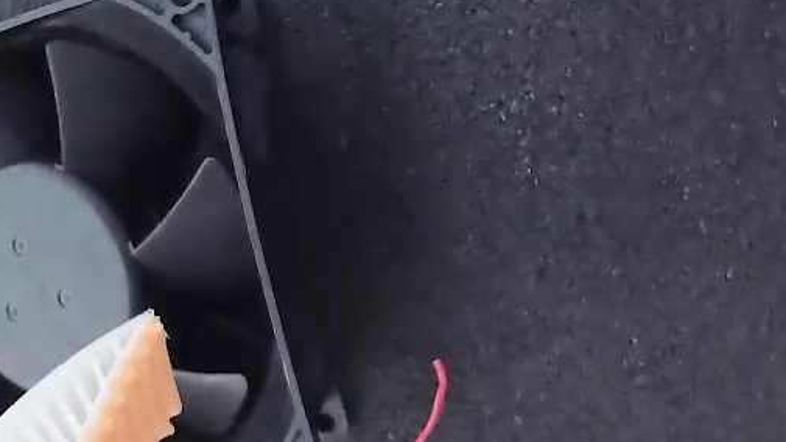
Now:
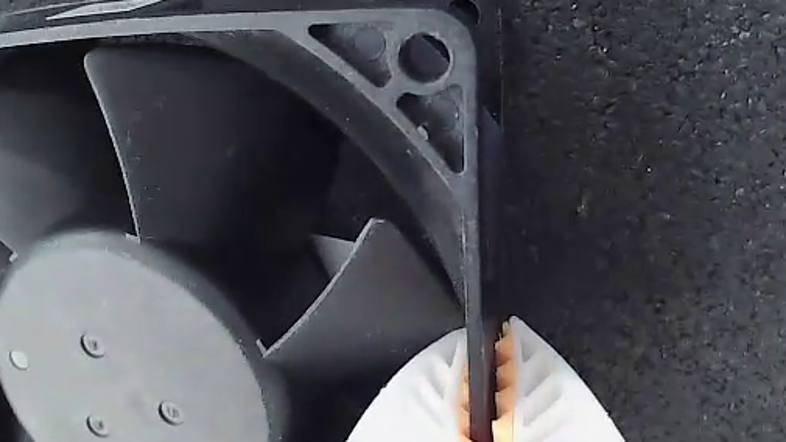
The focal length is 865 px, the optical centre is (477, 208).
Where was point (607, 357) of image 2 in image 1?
[376, 258]
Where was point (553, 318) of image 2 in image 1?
[332, 230]
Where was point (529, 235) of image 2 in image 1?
[307, 167]
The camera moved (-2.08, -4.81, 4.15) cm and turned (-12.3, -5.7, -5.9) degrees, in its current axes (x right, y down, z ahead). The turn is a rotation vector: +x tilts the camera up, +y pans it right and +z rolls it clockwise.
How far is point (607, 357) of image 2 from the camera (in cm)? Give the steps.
Same point in image 1: (376, 258)
Lens distortion: small
With the camera's turn undone = (376, 258) rotated by (12.3, 5.7, 5.9) degrees = (467, 65)
Parallax in y = 65 - 357 = -292 px
Pixels from centre = 65 - 208 = -143 px
Depth = (focal length * move down - pixels from centre * move ahead) / parallax = (865 * (-4.81) - (-143) * 4.15) / (-292) = (-4160.65 - (-593.45)) / (-292) = -3567.2 / (-292) = 12.2 cm
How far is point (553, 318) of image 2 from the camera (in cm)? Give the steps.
Same point in image 1: (332, 230)
Lens distortion: small
With the camera's turn undone = (332, 230) rotated by (12.3, 5.7, 5.9) degrees = (426, 32)
Parallax in y = 32 - 318 = -286 px
Pixels from centre = 32 - 208 = -176 px
Depth = (focal length * move down - pixels from centre * move ahead) / parallax = (865 * (-4.81) - (-176) * 4.15) / (-286) = (-4160.65 - (-730.4)) / (-286) = -3430.25 / (-286) = 12.0 cm
